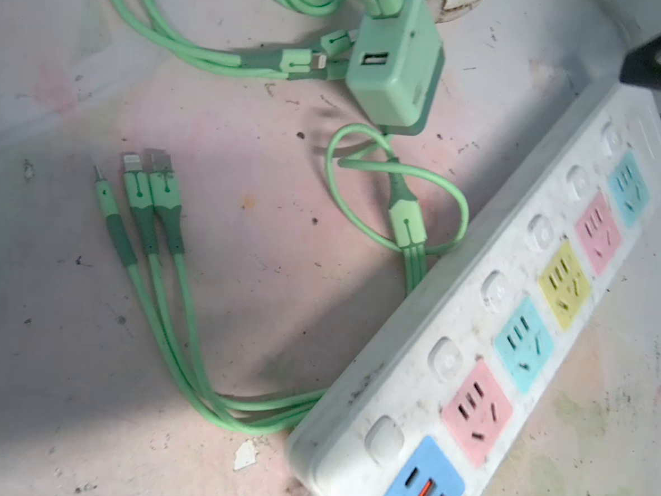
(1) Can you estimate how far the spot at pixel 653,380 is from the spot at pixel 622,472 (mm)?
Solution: 70
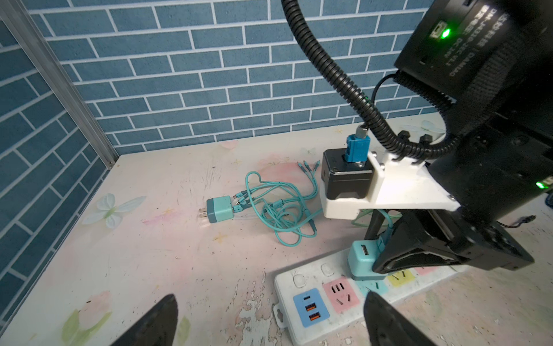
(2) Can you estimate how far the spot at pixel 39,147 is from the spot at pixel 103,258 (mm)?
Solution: 279
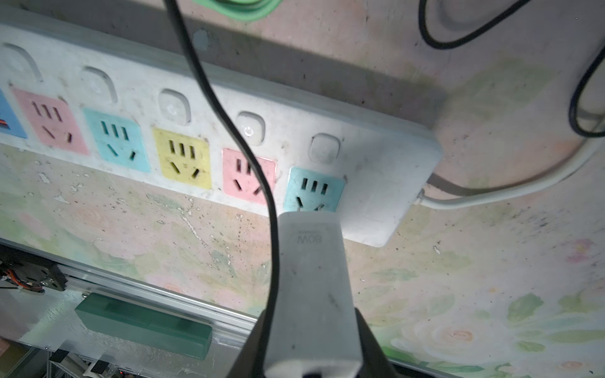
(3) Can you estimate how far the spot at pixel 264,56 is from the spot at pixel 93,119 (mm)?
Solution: 108
